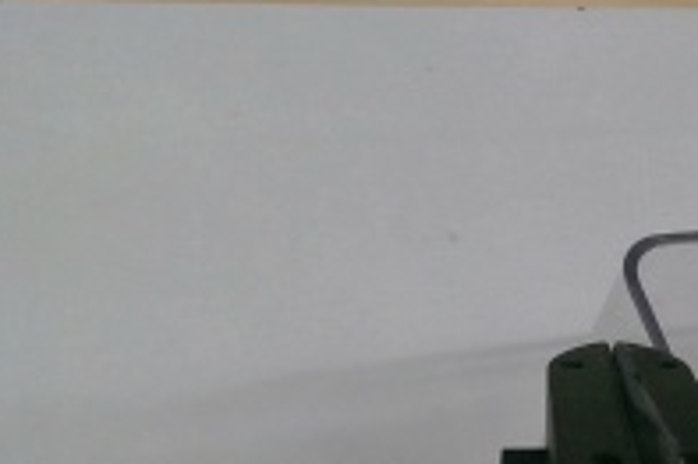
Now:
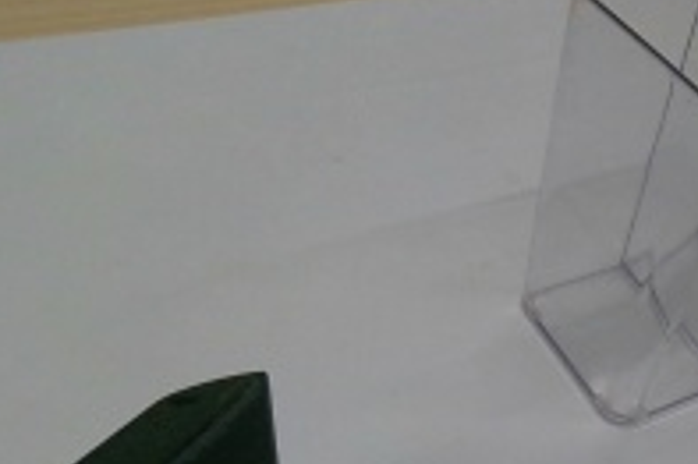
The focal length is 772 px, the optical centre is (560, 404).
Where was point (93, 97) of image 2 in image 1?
[197, 96]
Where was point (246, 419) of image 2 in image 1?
on the gripper
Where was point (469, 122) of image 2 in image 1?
[621, 209]
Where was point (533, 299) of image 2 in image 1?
out of view
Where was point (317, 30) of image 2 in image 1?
[470, 43]
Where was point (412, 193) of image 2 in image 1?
[535, 301]
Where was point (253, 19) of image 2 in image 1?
[401, 15]
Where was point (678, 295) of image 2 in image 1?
out of view
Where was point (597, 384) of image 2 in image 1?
out of view
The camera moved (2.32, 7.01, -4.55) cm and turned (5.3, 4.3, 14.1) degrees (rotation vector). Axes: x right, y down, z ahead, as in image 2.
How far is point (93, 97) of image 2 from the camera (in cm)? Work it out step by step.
In image 1: (197, 96)
Lens distortion: small
Without the rotation = (197, 96) rotated by (-5.3, -4.3, -14.1) degrees = (78, 269)
Disparity in y = 269 - 97 = 172 px
Pixels from centre = 269 - 404 = -135 px
Depth = (focal length * move down - pixels from centre * move ahead) / disparity = (772 * 7.01 - (-135) * (-4.55)) / 172 = (5411.72 - 614.25) / 172 = 4797.47 / 172 = 27.9 cm
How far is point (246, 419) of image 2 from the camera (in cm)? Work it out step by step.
In image 1: it moves with the camera, so can't triangulate
Depth by eye ≈ 8.7 cm
